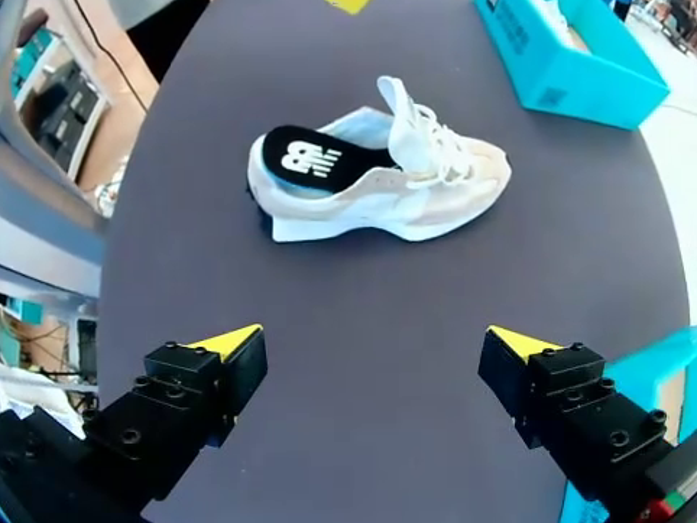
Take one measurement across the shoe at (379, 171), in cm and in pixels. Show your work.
True span ≈ 22.0 cm
Endpoints: (270, 225), (457, 134)
Span in pixels = √((457 − 270)² + (225 − 134)²) = 208 px
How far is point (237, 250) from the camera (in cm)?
33.1
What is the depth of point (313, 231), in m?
0.326
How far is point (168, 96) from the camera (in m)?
0.418
